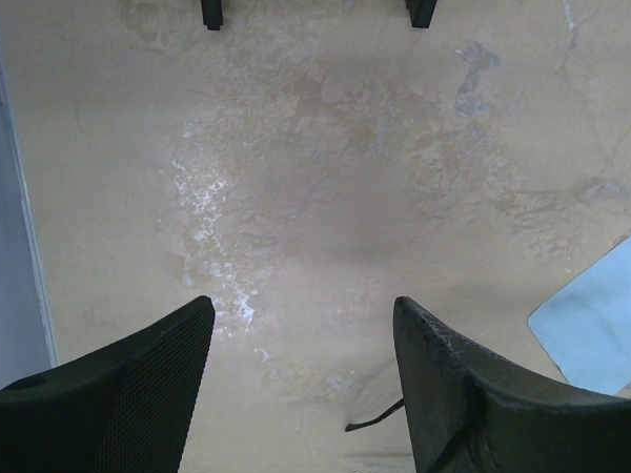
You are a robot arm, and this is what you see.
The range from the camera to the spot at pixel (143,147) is 0.31m.
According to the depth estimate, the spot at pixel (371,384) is 0.38m from the camera.
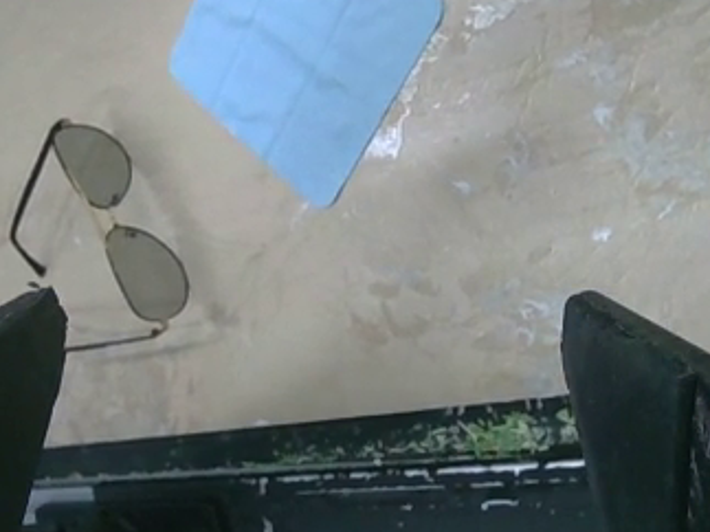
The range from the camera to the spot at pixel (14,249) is 0.63m.
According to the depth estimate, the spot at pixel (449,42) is 0.41m from the camera.
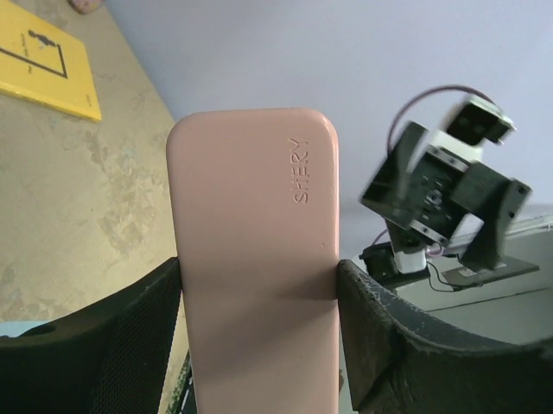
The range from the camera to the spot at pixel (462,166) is 0.36m.
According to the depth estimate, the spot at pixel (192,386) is 0.63m from the camera.
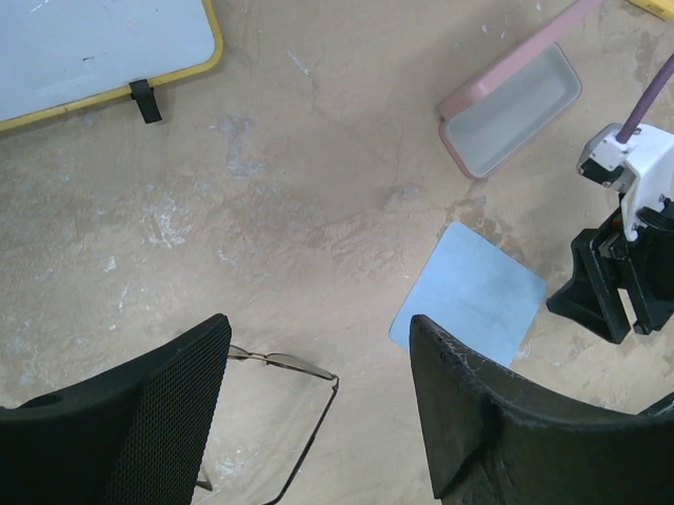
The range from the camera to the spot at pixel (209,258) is 0.35m.
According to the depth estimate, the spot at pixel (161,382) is 0.09m from the camera.
